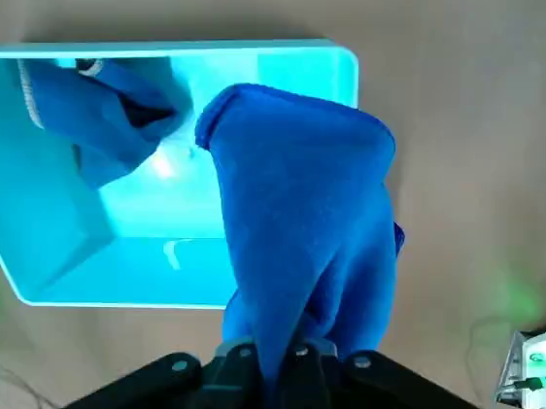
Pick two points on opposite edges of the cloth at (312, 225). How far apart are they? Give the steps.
Physical size ≈ 6.5 cm
Edges: (226, 237), (392, 214)
Size in the image = √((392 - 226)² + (237 - 214)²) = 168 px
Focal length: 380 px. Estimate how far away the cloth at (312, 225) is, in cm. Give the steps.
Distance from the camera = focal length × physical size / size in the image = 380 × 6.5 / 168 = 14.7 cm
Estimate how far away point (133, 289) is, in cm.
38.1
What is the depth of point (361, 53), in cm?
34.1
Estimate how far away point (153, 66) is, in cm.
35.2
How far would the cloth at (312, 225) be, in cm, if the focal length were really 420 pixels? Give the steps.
Distance from the camera = focal length × physical size / size in the image = 420 × 6.5 / 168 = 16.2 cm
